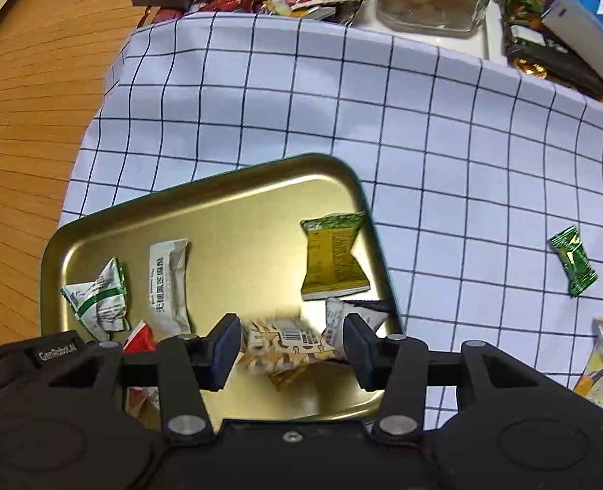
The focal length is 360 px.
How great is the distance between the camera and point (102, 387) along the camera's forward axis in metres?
0.07

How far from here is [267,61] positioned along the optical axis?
0.29 m

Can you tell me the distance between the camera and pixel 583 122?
10.36 inches

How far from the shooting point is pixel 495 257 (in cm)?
27.3

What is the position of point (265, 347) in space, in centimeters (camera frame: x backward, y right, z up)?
(-25.1, -2.6, -7.3)

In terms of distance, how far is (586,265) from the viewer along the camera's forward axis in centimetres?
24.3

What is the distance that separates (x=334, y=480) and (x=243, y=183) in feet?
0.90

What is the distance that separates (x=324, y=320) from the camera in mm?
277

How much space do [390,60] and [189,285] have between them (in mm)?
262

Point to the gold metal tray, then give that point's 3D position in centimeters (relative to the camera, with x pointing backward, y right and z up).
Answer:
(209, 202), at (-31.0, -8.1, 3.7)

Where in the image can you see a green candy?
(572, 261)

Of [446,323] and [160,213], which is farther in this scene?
[160,213]

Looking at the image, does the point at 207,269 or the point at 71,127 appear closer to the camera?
the point at 207,269

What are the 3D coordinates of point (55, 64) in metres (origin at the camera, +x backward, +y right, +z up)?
(-0.818, -0.761, 0.553)

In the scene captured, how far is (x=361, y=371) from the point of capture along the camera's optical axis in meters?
0.10

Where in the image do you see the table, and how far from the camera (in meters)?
(455, 135), 0.293 meters

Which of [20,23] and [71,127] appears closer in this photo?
[71,127]

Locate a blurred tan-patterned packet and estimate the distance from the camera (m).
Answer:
(281,342), 0.251 m

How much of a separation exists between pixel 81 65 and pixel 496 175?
3.427ft

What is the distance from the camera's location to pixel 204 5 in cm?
33.4

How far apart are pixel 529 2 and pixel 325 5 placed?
0.24m
